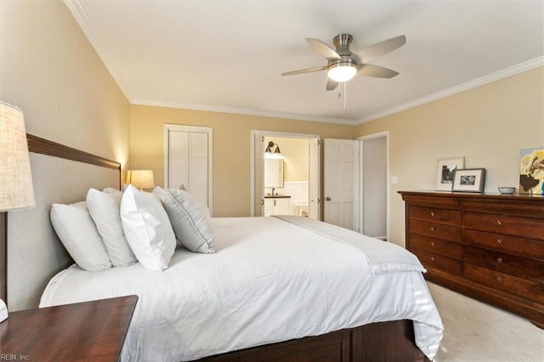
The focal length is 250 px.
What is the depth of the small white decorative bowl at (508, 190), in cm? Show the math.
Opposite edges: (498, 190), (516, 190)
Real span ≈ 18.3 cm
Apparent span = 516 − 498 = 18 px
Distance = focal length × real span ÷ apparent span = 250 × 18.3 ÷ 18 = 254.2 cm
